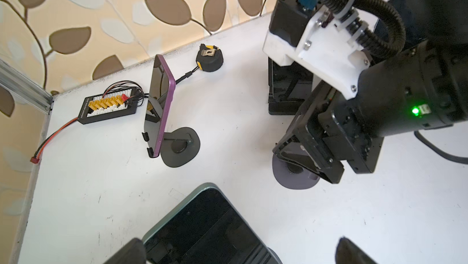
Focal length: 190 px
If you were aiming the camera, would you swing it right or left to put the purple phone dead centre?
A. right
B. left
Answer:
B.
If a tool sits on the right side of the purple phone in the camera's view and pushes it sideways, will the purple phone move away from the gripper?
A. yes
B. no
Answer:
A.
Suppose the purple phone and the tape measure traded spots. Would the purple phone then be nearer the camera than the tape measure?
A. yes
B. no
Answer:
B.
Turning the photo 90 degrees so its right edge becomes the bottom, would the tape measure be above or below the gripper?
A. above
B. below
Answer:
A.
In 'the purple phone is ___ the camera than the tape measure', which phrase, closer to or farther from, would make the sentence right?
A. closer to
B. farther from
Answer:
A.
